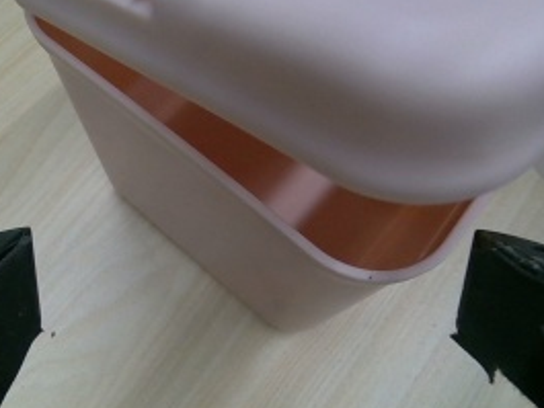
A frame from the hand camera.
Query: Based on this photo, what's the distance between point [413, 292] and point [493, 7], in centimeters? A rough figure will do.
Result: The straight-line distance between point [413, 292] and point [493, 7] is 19 centimeters.
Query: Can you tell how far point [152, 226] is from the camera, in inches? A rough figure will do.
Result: The range from the camera to point [152, 226] is 10 inches.
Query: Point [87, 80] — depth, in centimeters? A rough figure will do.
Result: Relative to the camera, point [87, 80] sits at a depth of 14 centimeters.
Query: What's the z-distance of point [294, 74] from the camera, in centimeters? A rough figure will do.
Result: Point [294, 74] sits 8 centimeters from the camera.
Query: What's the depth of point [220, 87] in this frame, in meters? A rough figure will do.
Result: The camera sees point [220, 87] at a depth of 0.10 meters.
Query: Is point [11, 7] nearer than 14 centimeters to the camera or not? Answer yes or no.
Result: no
